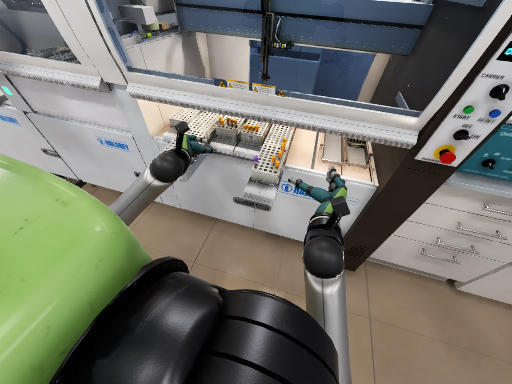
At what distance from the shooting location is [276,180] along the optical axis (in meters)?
0.81

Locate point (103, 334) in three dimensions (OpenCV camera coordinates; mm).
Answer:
(-80, 75, 106)

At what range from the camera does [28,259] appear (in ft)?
0.30

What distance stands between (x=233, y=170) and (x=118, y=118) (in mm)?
701

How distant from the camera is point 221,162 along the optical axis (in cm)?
111.9

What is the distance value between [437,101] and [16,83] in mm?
2035

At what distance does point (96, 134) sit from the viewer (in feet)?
4.12

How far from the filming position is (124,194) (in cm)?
49.1

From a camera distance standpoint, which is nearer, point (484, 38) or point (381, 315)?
point (484, 38)

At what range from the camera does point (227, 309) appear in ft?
0.43

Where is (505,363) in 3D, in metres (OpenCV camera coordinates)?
(1.401, 0.963, 1.132)

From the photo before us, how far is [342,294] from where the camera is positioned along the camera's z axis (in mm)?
324

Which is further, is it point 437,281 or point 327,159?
point 437,281

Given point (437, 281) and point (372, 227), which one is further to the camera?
point (437, 281)

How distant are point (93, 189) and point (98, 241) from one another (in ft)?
7.50

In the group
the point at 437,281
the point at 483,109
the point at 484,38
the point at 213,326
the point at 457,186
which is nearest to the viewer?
the point at 213,326

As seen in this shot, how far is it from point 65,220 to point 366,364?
1534mm

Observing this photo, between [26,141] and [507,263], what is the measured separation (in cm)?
325.6

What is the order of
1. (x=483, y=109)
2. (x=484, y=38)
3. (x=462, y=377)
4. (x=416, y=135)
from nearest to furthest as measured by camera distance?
1. (x=484, y=38)
2. (x=483, y=109)
3. (x=416, y=135)
4. (x=462, y=377)

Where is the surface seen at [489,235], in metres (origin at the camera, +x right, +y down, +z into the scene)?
(1.075, 0.200, 0.928)

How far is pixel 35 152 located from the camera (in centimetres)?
162.9

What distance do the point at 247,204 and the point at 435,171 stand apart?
0.94 meters

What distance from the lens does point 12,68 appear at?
3.335 feet
